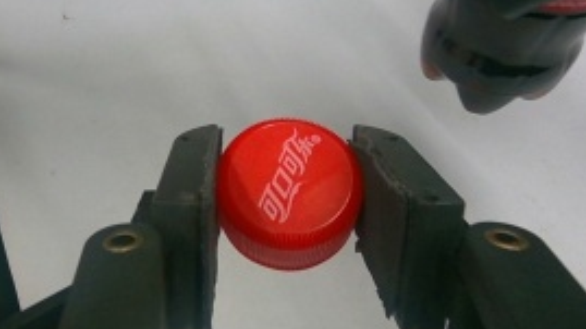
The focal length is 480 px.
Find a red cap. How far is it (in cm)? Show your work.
Location: (288, 192)
Edge pixels: (290, 118), (290, 269)
Apparent size = 269 - 118 = 151 px
Real size ~ 2.8 cm
Distance = focal length * real size / apparent size = 480 * 2.8 / 151 = 8.9 cm
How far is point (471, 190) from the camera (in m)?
0.263
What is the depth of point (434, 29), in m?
0.205
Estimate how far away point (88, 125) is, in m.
0.305
